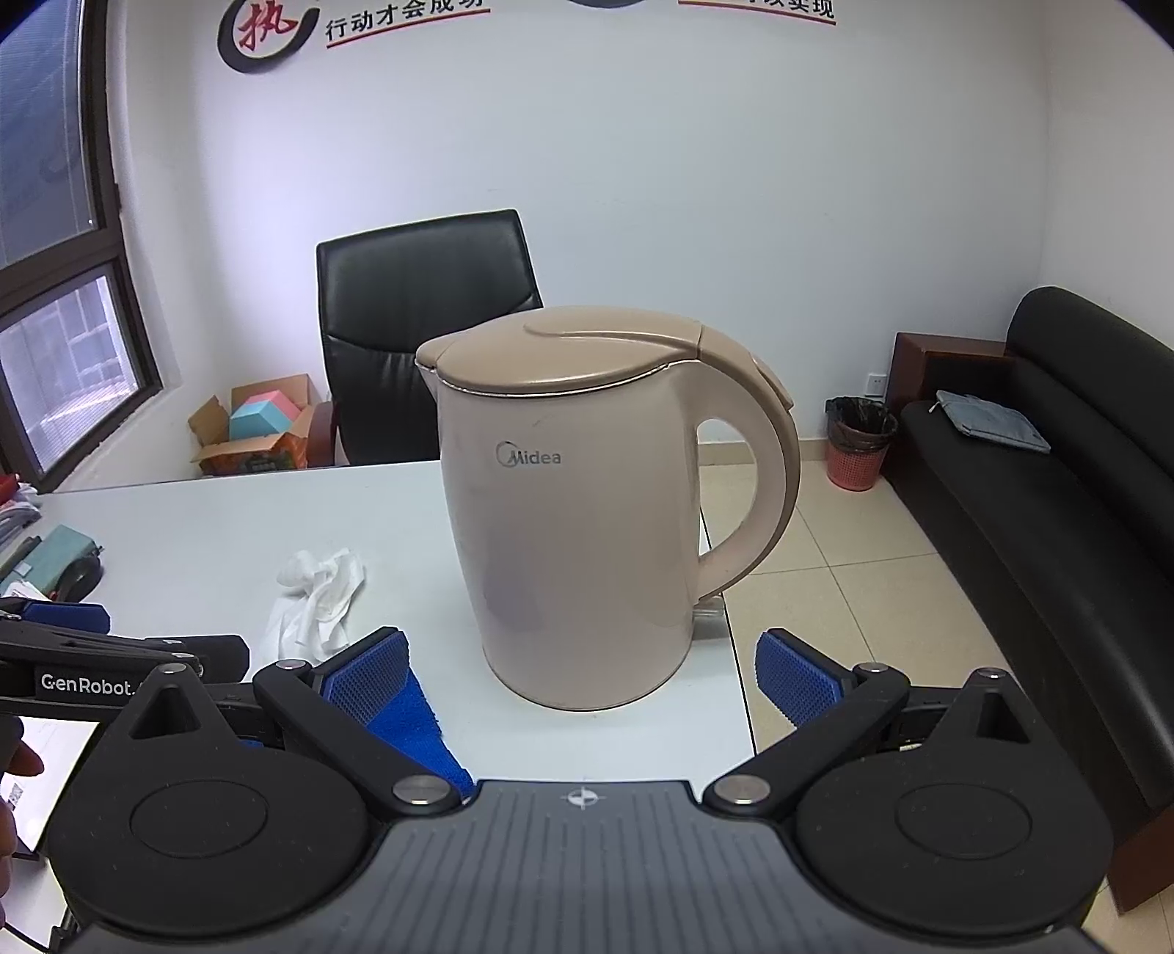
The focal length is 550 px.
Operator: Looking at the picture, what's the actual width of the beige kettle?
(1) 20 cm
(2) 40 cm
Robot: 1
Operator: Any idea how far the beige kettle @ <572, 415> is from the white tissue @ <307, 614>?
(1) 132 cm
(2) 80 cm
(3) 29 cm
(4) 48 cm
Robot: 3
Operator: Estimate depth: the beige kettle.
(1) 247 cm
(2) 23 cm
(3) 51 cm
(4) 113 cm
Robot: 2
